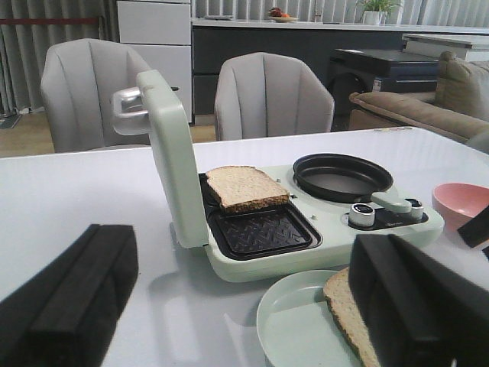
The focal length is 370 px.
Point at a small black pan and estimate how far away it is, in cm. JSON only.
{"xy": [333, 177], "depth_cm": 66.9}
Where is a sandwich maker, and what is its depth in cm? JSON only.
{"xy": [308, 233], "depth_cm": 48.7}
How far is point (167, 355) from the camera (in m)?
0.383
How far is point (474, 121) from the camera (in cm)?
148.1
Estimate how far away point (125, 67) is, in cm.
165.7
